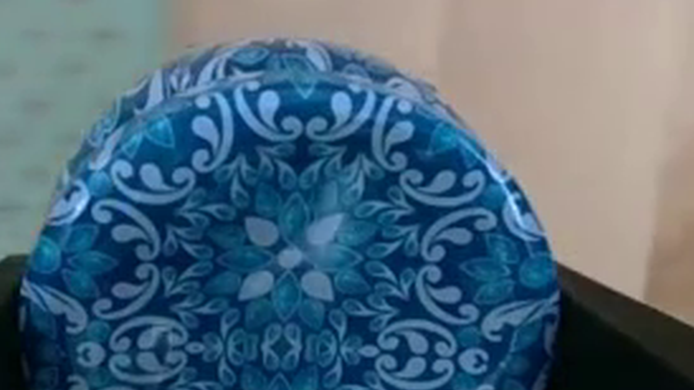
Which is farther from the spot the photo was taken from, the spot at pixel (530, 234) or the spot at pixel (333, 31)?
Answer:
The spot at pixel (333, 31).
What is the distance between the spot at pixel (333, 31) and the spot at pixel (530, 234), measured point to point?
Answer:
Approx. 24.1 centimetres.
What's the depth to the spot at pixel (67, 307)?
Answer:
Approx. 8.4 centimetres.
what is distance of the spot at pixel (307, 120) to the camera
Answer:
Approx. 8.1 centimetres.
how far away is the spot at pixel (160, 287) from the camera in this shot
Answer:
Approx. 8.5 centimetres.
